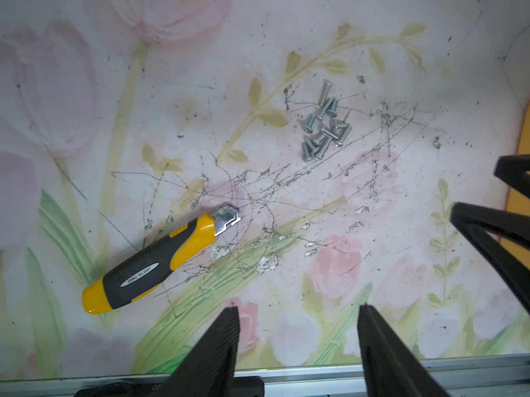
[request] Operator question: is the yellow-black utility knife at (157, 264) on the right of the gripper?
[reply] no
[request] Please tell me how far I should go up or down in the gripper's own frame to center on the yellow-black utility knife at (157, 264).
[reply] Move 6.1 centimeters down.
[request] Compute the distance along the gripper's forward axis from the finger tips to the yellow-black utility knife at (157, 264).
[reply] The yellow-black utility knife at (157, 264): 9.6 centimeters.
